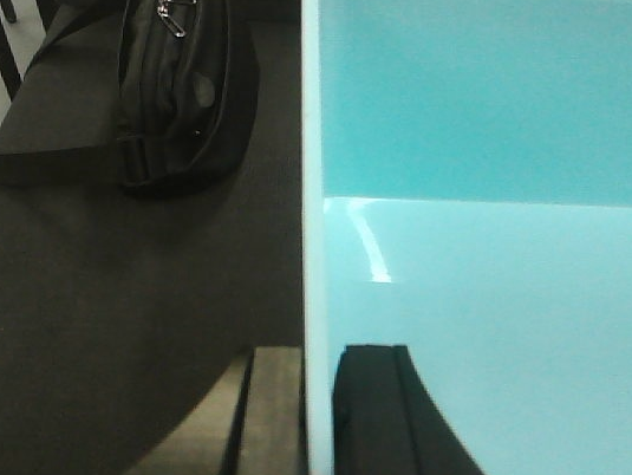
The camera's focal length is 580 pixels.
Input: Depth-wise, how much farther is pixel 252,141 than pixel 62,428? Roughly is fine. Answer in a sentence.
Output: The depth gap between pixel 62,428 and the farther pixel 252,141 is 25 centimeters.
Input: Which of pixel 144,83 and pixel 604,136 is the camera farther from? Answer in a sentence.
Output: Between pixel 604,136 and pixel 144,83, the one that lies farther from the camera is pixel 144,83.
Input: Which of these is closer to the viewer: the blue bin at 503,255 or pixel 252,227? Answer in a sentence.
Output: Between the blue bin at 503,255 and pixel 252,227, the one that comes first in depth is the blue bin at 503,255.
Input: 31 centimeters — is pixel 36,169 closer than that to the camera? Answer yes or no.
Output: no
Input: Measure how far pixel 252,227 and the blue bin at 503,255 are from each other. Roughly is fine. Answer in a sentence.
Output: Taking depth into account, pixel 252,227 and the blue bin at 503,255 are 39 centimeters apart.
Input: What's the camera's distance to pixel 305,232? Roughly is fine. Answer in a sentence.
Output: From the viewpoint of this photo, pixel 305,232 is 12 centimeters away.
